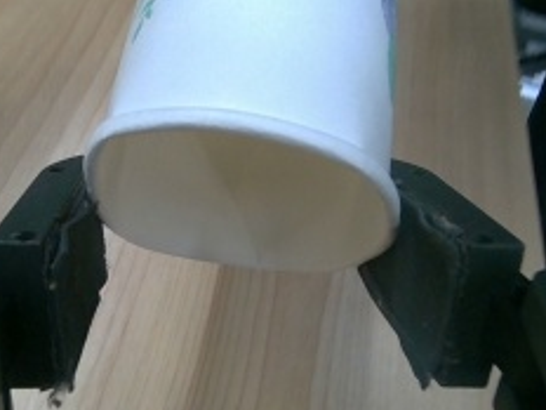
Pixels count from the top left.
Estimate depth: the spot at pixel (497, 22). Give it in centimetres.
approx. 31.6 cm
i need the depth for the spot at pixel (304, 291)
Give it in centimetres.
approx. 19.5 cm
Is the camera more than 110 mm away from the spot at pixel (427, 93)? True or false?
true
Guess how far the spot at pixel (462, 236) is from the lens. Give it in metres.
approx. 0.077 m
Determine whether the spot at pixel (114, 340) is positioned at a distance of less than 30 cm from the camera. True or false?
true
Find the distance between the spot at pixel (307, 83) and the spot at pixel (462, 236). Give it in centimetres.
approx. 3.1 cm
